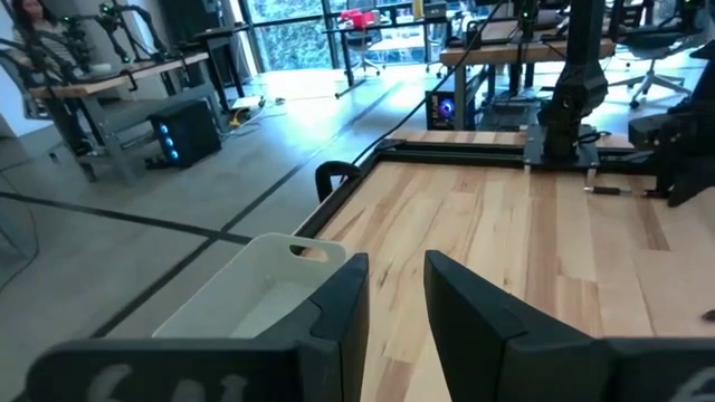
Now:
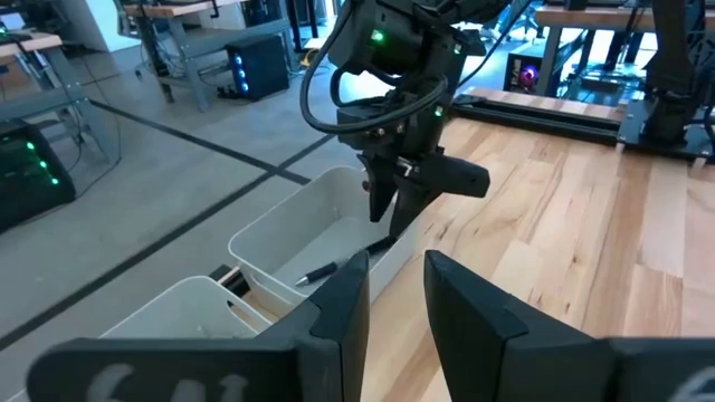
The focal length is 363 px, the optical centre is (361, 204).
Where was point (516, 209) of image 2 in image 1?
[448, 242]
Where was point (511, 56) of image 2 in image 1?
[427, 93]
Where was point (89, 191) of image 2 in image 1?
[3, 292]
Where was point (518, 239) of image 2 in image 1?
hidden
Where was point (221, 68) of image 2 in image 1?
[147, 139]
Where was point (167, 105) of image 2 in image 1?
[89, 185]
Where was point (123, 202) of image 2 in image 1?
[45, 299]
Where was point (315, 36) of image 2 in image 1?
[241, 96]
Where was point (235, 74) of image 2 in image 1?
[162, 143]
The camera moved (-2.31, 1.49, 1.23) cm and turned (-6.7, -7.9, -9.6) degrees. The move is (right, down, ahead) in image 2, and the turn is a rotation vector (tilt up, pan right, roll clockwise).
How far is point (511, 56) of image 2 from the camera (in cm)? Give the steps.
In image 1: (427, 93)
Lens distortion: small
With the camera's turn undone = (427, 93) rotated by (6.7, 7.9, 9.6) degrees = (508, 57)
Parallax in x = 508 - 511 = -3 px, too small to triangulate
Estimated depth ≈ 242.5 cm
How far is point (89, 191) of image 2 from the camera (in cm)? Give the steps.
In image 1: (3, 292)
Lens distortion: small
With the camera's turn undone = (3, 292) rotated by (6.7, 7.9, 9.6) degrees = (89, 192)
Parallax in y = 192 - 191 = 1 px, too small to triangulate
Estimated depth ≈ 229.3 cm
